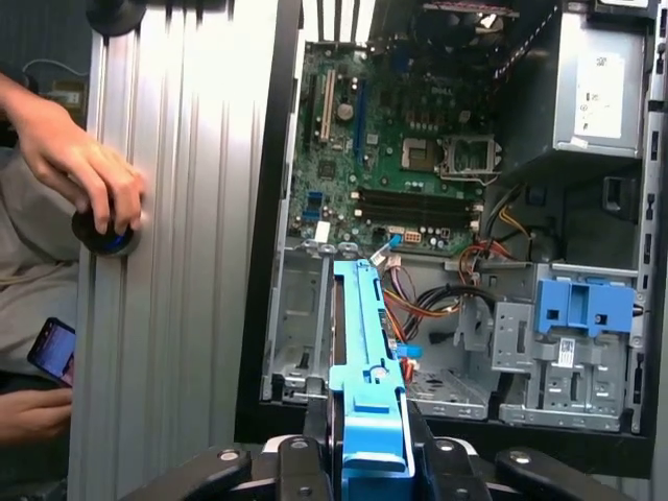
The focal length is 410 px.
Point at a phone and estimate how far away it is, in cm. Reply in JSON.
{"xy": [52, 352], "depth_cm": 65.5}
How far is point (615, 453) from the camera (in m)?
0.347
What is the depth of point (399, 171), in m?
0.513
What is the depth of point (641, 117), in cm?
37.4
